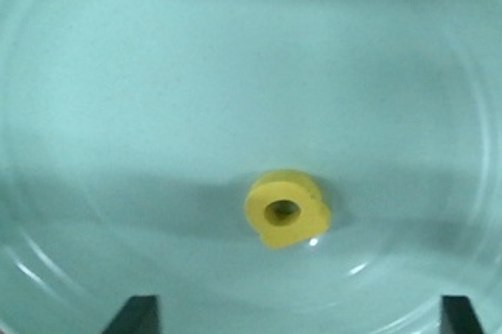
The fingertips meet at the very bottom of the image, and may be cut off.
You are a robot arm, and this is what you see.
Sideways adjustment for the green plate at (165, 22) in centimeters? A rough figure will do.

left: 4

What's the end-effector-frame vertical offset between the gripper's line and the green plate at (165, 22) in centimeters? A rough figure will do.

up: 8

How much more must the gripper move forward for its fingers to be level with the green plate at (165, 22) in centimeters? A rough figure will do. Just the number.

2

